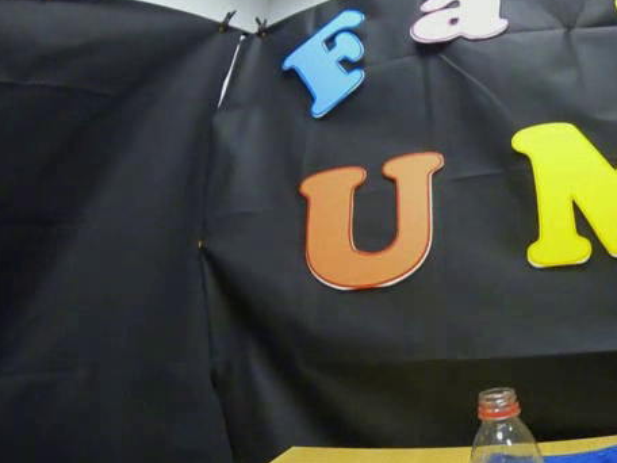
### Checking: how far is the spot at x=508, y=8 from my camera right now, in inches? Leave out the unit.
31.8

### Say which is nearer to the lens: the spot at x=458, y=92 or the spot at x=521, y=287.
spot at x=521, y=287

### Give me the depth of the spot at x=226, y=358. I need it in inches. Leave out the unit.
33.0

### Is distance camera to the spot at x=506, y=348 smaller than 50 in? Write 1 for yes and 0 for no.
1

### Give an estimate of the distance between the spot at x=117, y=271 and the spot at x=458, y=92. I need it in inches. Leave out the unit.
30.9

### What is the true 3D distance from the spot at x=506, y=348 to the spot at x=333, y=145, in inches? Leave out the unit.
23.3

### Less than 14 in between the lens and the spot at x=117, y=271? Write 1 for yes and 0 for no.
0

